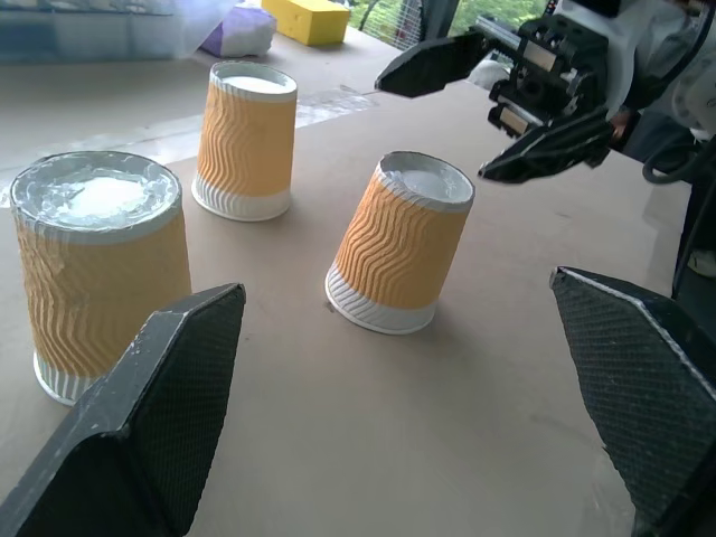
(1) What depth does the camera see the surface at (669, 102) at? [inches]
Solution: 11.4 inches
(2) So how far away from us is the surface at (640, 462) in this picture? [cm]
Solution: 6.7 centimeters
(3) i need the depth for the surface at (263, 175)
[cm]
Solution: 29.1 centimeters
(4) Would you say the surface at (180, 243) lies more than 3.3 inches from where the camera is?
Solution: Yes
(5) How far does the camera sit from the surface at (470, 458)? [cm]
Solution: 20.4 centimeters
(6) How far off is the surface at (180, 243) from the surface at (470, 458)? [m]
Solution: 0.158 meters
